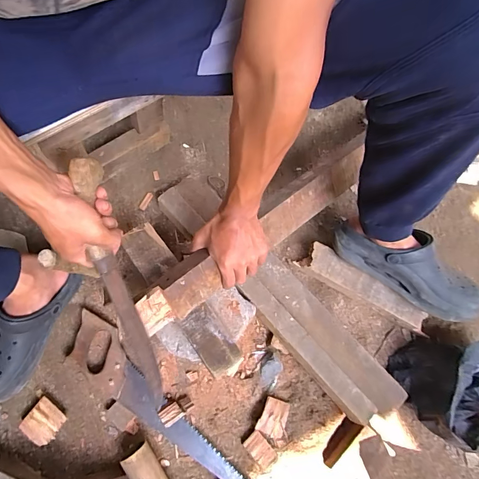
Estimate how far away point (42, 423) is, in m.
0.583
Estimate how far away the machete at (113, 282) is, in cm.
45.3
